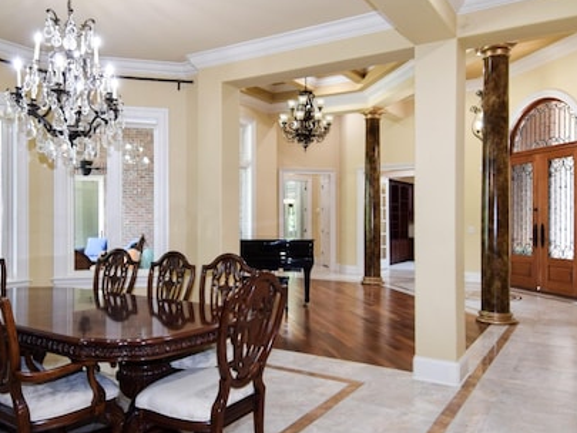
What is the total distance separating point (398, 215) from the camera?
1369 cm

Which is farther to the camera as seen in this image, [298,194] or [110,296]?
[298,194]

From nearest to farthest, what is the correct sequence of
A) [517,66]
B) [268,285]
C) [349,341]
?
[268,285] < [349,341] < [517,66]

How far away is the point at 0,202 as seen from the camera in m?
4.93

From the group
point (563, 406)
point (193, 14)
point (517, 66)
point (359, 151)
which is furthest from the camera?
point (359, 151)

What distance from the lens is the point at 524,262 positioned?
27.6ft

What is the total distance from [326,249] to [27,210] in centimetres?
701

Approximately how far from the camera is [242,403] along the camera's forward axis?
236 centimetres

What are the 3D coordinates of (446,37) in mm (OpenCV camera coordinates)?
(1178, -1334, 3844)

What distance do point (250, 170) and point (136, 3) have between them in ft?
17.2

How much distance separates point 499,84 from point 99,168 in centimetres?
474

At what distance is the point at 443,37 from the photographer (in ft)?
12.6

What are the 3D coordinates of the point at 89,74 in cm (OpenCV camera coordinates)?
(-131, -93, 329)

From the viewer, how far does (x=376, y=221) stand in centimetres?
930

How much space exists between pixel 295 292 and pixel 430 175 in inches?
190

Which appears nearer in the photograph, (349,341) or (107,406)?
(107,406)

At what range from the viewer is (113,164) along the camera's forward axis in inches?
218

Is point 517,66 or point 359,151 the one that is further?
point 359,151

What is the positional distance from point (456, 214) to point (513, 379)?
1390 millimetres

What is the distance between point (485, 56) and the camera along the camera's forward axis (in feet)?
20.4

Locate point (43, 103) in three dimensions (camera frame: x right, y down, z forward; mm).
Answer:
(-1574, -726, 3204)

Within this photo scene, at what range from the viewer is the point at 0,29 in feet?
14.7

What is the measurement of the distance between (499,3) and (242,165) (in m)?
5.90
